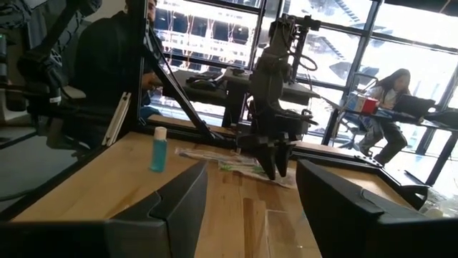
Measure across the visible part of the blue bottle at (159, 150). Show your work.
True size ≈ 9.3 cm
Edges: (157, 171), (162, 127)
Size in pixels = √((162 − 157)² + (171 − 127)²) = 44 px
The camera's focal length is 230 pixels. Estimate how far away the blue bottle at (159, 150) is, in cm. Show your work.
Distance = focal length × true size ÷ size in pixels = 230 × 9.3 ÷ 44 = 48.6 cm
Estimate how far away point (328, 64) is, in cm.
341.6
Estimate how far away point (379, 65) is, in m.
3.385
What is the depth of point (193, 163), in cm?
53.9
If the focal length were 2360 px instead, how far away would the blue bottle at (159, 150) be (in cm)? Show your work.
Distance = focal length × true size ÷ size in pixels = 2360 × 9.3 ÷ 44 = 498.8 cm
